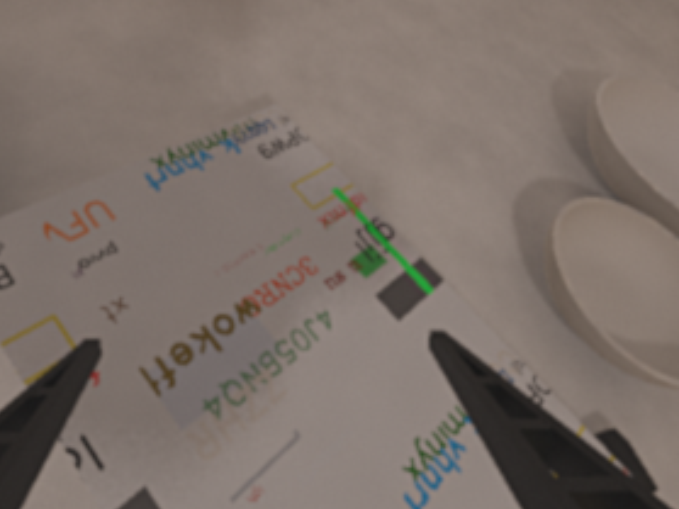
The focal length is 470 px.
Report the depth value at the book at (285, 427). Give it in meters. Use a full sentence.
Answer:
In this image, the depth of the book at (285, 427) is roughly 0.148 meters.
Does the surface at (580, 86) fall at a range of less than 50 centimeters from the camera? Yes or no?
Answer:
Yes
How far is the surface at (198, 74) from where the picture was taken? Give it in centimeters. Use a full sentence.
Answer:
From the viewpoint of this photo, the surface at (198, 74) is 24.9 centimeters away.
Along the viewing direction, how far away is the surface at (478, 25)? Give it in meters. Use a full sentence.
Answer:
From where the picture was taken, the surface at (478, 25) is about 0.398 meters away.
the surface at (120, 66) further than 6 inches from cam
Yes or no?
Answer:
Yes
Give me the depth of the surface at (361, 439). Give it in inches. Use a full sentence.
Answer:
The surface at (361, 439) appears at a camera distance of 6.2 inches.
